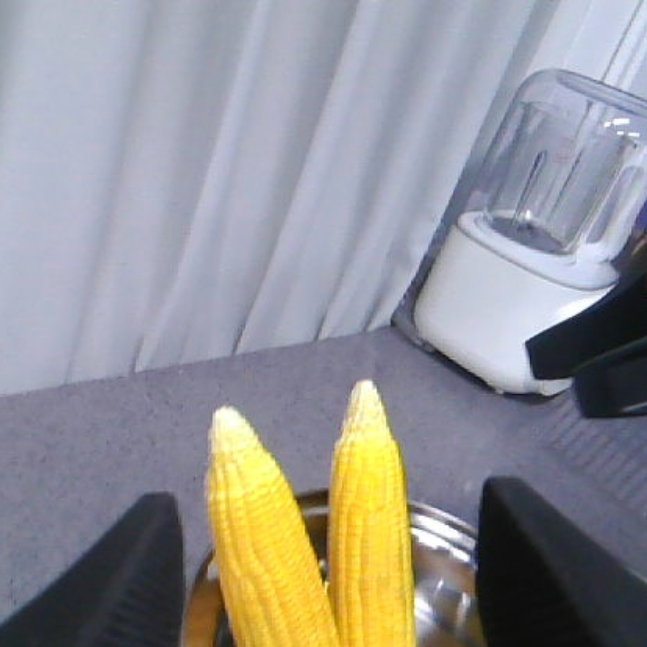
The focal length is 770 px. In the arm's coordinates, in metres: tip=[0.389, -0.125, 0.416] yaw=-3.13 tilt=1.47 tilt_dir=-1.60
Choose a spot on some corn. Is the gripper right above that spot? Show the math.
Corn: pixel (275, 600)
Spot straight below the gripper: below the picture
Offset right in the picture ≈ 0.044 m
Offset up in the picture ≈ 0.170 m
Picture right, in the arm's axes = (cos(yaw), sin(yaw)) = (cos(-3.13), sin(-3.13)) = (-1.000, -0.012)
Picture up, in the arm's axes = (-sin(yaw), cos(yaw)) = (0.012, -1.000)
Move = offset right × picture right + offset up × picture up = 0.044 × (-1.000, -0.012) + 0.170 × (0.012, -1.000) = (-0.042, -0.171) m
New position = tip + move = (0.389, -0.125) + (-0.042, -0.171) = (0.347, -0.296) m
Length of the move = √((-0.042)² + (-0.171)²) = 0.176 m
Lined up (within 0.02 m)? 0.176 ≥ 0.02, so no
